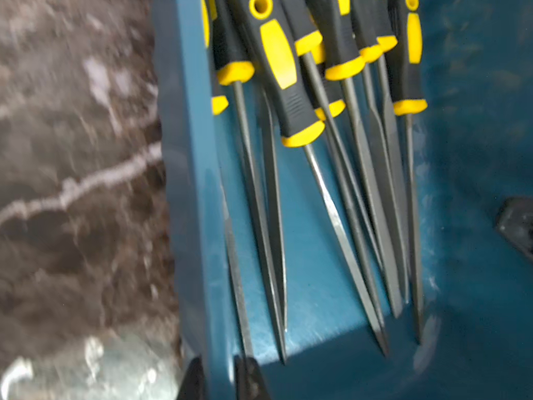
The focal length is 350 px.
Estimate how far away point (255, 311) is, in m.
0.146
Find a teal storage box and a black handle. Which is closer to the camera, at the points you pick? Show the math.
Teal storage box: at (499, 149), depth ≈ 15.8 cm
Black handle: at (265, 31), depth ≈ 12.0 cm
Comparison: 12.0 < 15.8
Closer: black handle
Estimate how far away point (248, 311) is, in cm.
14.4
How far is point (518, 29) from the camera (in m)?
0.147
